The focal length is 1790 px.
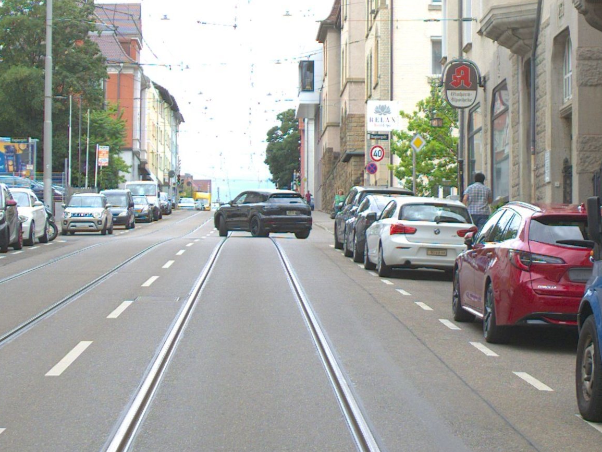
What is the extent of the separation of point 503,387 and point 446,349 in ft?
10.2

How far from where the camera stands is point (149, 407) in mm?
12551

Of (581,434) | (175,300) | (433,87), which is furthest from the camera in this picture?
(433,87)

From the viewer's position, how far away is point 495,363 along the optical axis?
1619 cm

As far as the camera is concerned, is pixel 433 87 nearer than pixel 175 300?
No

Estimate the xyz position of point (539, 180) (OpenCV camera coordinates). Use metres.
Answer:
(5.08, -0.96, 38.12)

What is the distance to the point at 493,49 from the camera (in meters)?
45.3

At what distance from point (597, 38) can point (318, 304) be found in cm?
1073

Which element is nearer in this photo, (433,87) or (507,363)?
(507,363)

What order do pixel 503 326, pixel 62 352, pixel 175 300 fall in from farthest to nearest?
pixel 175 300, pixel 503 326, pixel 62 352

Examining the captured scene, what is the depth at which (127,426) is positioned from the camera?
11.4 metres

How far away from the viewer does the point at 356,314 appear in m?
21.0

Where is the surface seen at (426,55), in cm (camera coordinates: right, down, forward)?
(555, -750, 7907)

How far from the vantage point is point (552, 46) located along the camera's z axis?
36.1 metres

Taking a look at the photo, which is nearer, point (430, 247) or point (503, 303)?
point (503, 303)

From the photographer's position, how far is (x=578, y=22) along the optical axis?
33.6 meters

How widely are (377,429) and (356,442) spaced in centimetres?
62

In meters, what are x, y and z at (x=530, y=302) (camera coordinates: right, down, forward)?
(2.22, 0.74, 17.28)

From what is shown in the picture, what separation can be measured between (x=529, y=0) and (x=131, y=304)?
1635 cm

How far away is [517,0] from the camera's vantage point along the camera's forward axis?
36.4m

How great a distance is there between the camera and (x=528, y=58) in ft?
130

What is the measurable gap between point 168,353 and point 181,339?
1.33 m

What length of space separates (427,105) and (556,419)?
221ft
